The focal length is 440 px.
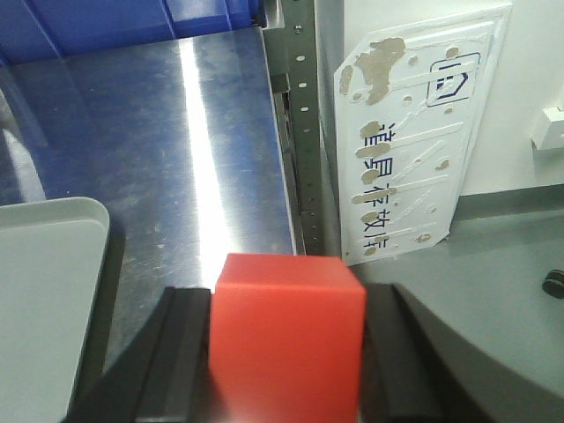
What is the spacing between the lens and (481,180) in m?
1.089

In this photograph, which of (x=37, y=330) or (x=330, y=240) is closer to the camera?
(x=37, y=330)

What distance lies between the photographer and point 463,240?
118.7cm

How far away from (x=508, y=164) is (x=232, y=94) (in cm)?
85.9

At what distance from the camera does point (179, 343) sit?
8.7 centimetres

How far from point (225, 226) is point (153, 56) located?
0.263m

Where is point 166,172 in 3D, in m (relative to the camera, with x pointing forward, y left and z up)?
(0.371, 0.095, 0.020)

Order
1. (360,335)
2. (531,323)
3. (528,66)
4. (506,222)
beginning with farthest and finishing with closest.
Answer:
1. (506,222)
2. (531,323)
3. (528,66)
4. (360,335)

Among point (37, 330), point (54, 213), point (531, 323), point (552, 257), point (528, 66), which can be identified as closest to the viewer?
point (37, 330)

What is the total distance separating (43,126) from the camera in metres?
0.433

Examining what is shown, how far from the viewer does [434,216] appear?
110.3 cm

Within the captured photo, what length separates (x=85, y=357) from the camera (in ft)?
0.893

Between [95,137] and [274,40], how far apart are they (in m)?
0.239

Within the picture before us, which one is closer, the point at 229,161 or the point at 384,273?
the point at 229,161

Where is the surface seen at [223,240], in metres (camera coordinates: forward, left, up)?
(0.319, 0.041, -0.032)

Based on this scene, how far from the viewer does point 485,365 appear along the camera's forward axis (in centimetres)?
7.5

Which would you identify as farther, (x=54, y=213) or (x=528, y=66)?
(x=528, y=66)

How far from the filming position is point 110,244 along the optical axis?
0.327 m

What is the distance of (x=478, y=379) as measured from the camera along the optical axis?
0.231ft

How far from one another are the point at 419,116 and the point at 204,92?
1.862ft

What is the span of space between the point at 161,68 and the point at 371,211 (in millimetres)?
689

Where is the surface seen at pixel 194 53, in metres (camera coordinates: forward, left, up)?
(0.488, 0.095, 0.158)

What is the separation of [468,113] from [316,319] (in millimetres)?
912
